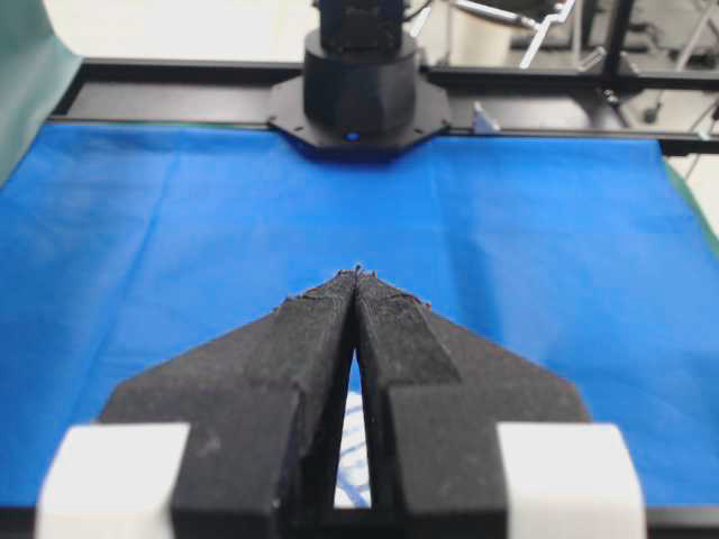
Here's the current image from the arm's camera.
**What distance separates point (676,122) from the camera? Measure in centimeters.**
96.5 centimeters

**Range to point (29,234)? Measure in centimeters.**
68.7 centimeters

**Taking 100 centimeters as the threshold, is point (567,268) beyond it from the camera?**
No

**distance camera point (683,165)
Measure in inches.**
33.6 inches

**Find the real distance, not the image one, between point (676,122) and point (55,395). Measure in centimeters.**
84.8 centimeters

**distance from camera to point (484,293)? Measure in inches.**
24.5 inches

